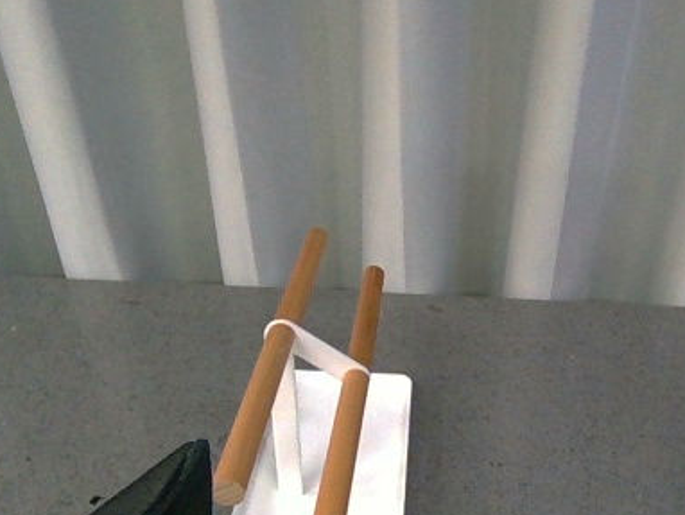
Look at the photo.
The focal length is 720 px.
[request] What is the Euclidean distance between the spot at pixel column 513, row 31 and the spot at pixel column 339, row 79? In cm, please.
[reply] It's about 15.1 cm.
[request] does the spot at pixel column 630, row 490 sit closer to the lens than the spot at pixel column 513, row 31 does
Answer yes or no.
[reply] yes
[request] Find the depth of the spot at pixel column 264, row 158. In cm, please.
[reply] That's 65.9 cm.
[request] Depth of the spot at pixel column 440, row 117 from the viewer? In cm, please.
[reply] 61.7 cm from the camera.
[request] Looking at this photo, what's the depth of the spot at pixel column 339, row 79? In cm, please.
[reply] 63.0 cm, roughly.
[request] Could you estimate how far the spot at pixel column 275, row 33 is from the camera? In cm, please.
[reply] 61.8 cm, roughly.
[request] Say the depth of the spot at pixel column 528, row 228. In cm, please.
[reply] Maybe 65.0 cm.
